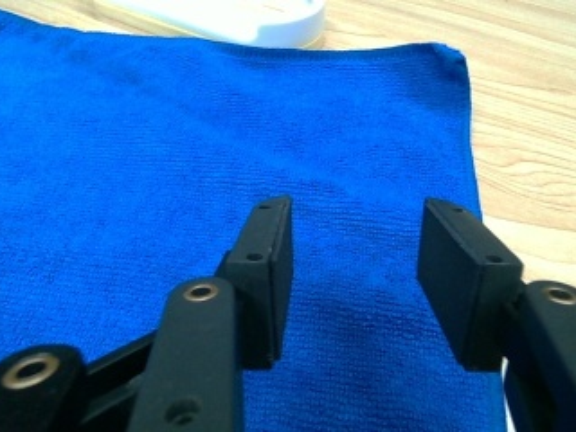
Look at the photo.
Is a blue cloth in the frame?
Yes.

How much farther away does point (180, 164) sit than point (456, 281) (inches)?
4.0 inches.

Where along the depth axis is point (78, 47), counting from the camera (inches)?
9.1 inches.

